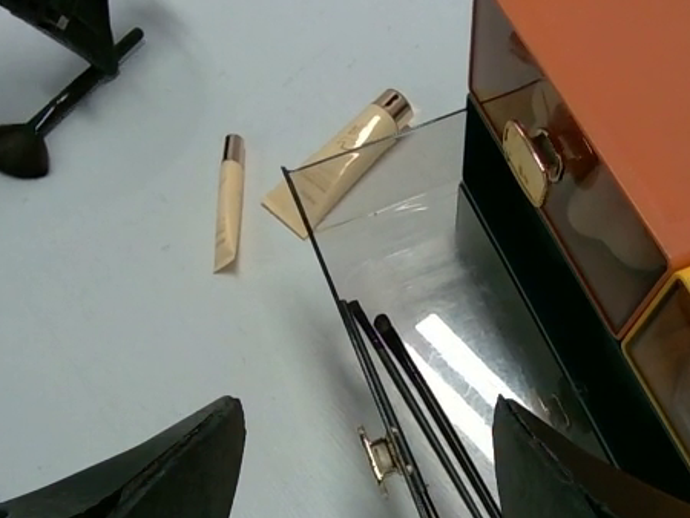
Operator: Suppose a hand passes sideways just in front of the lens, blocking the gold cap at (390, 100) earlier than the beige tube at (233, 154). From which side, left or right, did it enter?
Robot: Right
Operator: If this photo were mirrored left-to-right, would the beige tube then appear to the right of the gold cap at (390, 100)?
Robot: Yes
